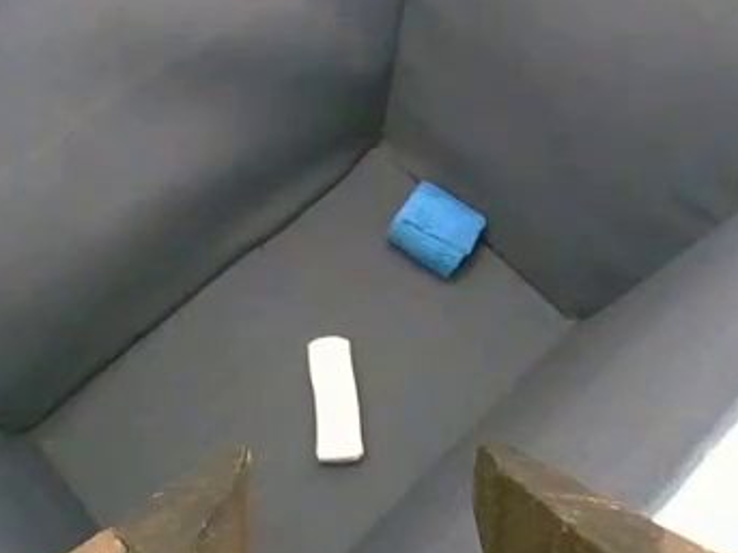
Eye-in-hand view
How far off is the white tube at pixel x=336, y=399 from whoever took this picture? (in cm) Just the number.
44.5

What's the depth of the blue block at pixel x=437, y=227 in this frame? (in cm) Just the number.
46.9

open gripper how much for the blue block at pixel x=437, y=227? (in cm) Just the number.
5.7

